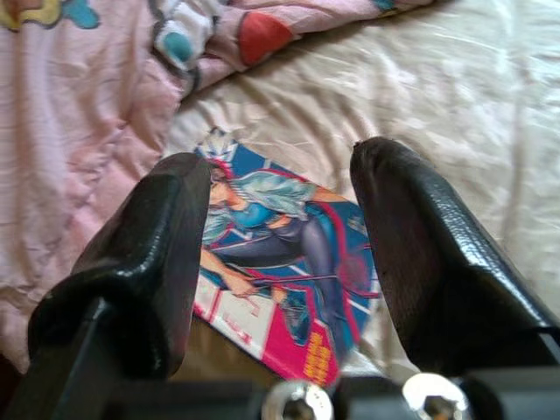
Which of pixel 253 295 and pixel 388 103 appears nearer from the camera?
pixel 253 295

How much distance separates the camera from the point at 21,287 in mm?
260

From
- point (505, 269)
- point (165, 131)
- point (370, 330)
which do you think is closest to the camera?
point (505, 269)

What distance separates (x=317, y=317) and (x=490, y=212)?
190 mm

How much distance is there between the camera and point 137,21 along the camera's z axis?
0.332 metres

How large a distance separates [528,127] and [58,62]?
0.464m

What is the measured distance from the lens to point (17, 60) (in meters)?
0.295

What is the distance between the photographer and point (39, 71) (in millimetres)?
297

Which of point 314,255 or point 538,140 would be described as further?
point 538,140

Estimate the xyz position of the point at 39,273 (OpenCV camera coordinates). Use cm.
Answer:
(-18.2, 5.1, 26.4)

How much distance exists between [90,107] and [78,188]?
0.076m

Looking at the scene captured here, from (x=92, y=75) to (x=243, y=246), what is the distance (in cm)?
20.7

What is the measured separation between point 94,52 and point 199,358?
0.285 m

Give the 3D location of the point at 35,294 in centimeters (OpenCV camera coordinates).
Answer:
(-18.3, 6.6, 26.1)

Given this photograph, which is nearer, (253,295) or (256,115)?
(253,295)

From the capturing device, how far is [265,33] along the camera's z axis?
379 millimetres

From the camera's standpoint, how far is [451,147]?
1.155ft

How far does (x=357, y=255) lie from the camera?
0.281 m

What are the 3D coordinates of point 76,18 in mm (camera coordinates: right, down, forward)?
(-192, -178, 329)

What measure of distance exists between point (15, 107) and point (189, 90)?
0.479 ft

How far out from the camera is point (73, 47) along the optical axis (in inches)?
12.44

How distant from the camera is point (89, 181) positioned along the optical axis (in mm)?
292

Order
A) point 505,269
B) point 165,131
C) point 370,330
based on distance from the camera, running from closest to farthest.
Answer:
point 505,269
point 370,330
point 165,131
